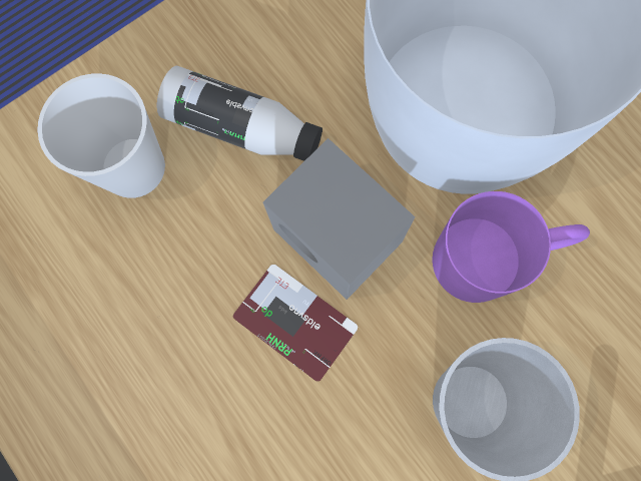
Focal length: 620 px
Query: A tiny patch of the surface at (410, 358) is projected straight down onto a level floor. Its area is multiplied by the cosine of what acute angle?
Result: Roughly 0°.
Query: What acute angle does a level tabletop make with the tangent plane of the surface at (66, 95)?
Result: Roughly 82°.
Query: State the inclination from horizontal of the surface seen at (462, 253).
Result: Roughly 0°.
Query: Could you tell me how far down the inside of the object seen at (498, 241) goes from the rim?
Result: Roughly 0.06 meters.
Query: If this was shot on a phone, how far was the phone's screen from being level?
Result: Roughly 13°.
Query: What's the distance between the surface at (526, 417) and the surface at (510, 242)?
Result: Roughly 0.14 meters.
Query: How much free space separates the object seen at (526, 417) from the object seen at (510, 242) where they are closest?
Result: Roughly 0.04 meters.
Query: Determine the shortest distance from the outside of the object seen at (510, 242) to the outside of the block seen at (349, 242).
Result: Roughly 0.02 meters.
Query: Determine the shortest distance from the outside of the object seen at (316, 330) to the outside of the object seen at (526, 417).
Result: Roughly 0.07 meters.
